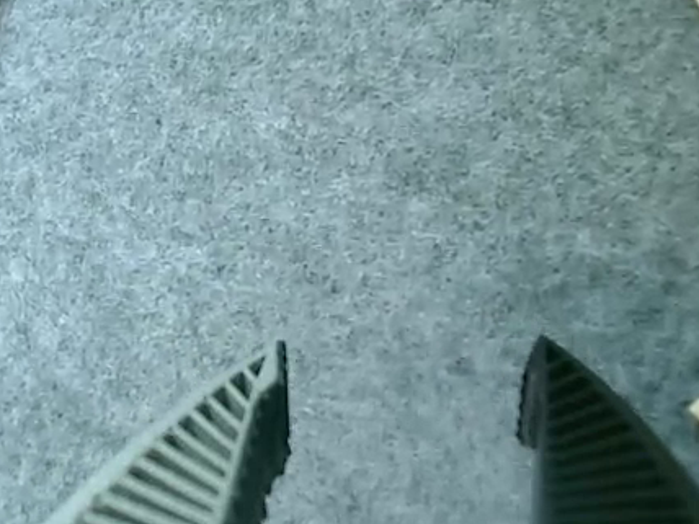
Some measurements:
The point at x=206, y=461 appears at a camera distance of 10.0 cm.
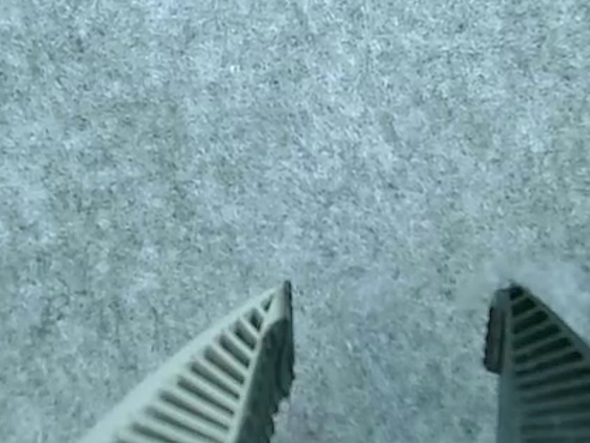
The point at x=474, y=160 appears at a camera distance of 17.9 cm.
